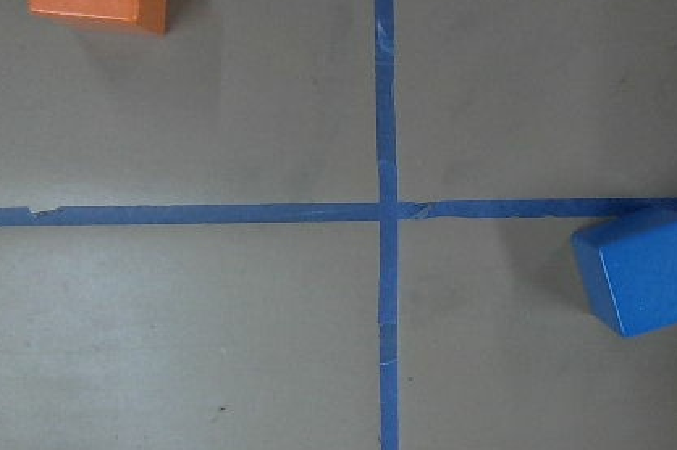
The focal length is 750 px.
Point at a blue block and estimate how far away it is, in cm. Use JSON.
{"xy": [643, 268], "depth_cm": 35.7}
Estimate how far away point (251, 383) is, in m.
0.416
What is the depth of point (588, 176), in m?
0.400
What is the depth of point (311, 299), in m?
0.409
